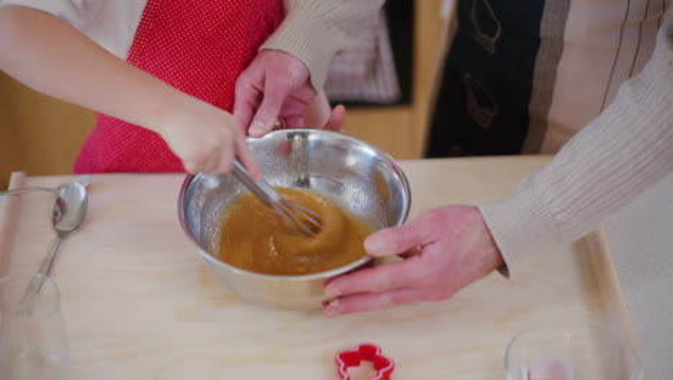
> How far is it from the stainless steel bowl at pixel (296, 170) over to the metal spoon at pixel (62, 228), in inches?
Just about 10.0 inches.
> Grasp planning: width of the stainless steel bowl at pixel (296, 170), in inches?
About 8.8 inches, judging by the image.
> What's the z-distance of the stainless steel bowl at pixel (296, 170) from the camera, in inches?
I'd estimate 44.1 inches.
